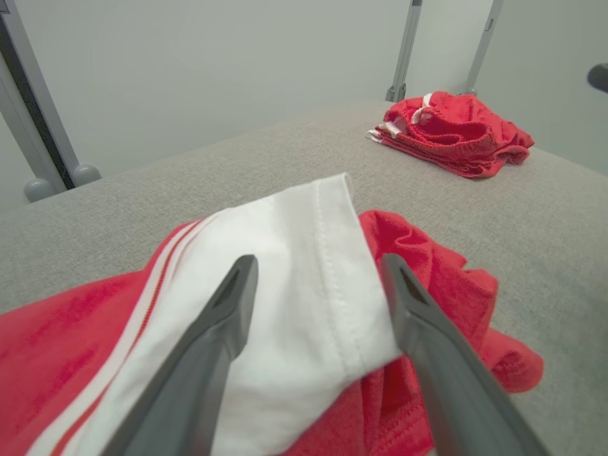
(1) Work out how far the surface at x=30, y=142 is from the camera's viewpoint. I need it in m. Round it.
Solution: Approx. 0.48 metres.
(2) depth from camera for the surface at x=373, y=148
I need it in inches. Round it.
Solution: Approx. 17 inches.
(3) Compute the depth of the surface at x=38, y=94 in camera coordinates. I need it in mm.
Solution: Approx. 450 millimetres.
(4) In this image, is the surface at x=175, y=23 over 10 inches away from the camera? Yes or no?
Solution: Yes.
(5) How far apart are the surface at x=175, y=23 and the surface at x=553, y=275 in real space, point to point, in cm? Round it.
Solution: Approx. 68 centimetres.
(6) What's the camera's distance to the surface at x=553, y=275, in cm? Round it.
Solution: Approx. 25 centimetres.
